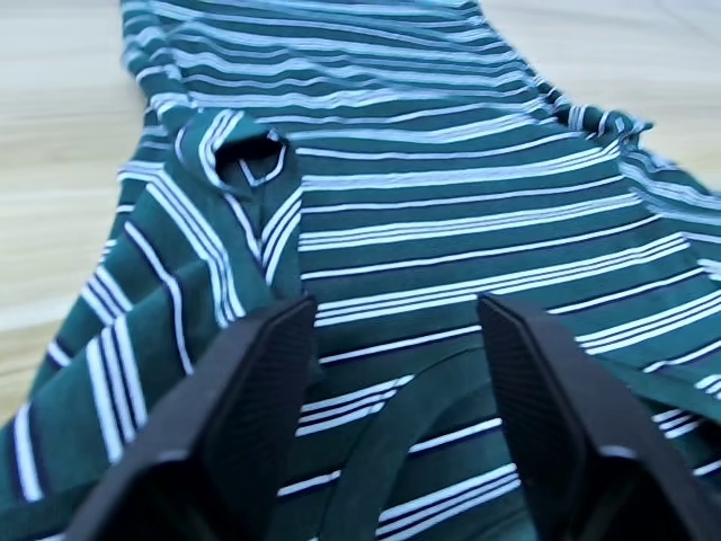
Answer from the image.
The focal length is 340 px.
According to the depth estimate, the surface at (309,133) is 19.5 centimeters from the camera.
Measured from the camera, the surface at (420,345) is 14.8 centimeters away.
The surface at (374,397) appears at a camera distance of 13.4 centimeters.
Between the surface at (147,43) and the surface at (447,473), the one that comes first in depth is the surface at (447,473).
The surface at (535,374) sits 6.3 centimeters from the camera.
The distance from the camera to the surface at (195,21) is 22.8 centimeters.
